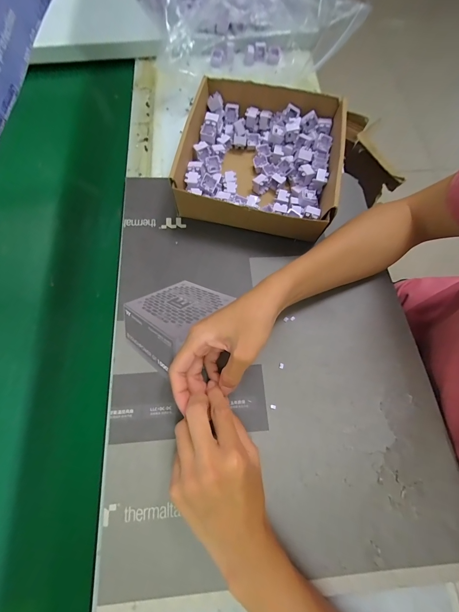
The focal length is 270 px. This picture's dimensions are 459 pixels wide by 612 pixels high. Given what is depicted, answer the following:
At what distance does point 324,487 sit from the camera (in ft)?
0.907

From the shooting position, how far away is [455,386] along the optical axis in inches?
11.64

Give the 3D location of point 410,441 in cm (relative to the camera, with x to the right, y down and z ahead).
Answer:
(19.4, 14.6, 29.2)

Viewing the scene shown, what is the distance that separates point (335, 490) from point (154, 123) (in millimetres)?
574

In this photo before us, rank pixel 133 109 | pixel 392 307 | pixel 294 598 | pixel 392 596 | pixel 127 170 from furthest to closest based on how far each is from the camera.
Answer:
pixel 133 109
pixel 127 170
pixel 392 307
pixel 392 596
pixel 294 598

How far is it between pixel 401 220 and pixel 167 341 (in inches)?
12.49

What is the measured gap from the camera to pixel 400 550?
261 mm

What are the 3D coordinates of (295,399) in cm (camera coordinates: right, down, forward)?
(7.4, 10.5, 30.5)

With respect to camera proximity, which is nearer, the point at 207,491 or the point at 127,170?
the point at 207,491

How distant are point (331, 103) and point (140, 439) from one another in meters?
0.512

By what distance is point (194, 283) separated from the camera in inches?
13.79

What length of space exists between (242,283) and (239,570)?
0.275 m

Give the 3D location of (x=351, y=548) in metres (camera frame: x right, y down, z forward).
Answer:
(0.117, 0.233, 0.261)

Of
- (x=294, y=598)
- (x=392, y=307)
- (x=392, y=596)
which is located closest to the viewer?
(x=294, y=598)

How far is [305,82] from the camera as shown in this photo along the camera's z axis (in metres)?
0.504

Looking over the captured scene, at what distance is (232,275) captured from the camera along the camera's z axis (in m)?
0.359

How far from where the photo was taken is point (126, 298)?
1.109 ft

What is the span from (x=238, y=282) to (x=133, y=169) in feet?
0.827

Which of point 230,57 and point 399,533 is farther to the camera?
point 230,57

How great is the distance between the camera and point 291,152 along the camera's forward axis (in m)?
0.409

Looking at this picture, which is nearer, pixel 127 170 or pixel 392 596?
pixel 392 596

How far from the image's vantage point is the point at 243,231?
0.377 metres

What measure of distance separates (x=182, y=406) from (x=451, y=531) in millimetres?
292
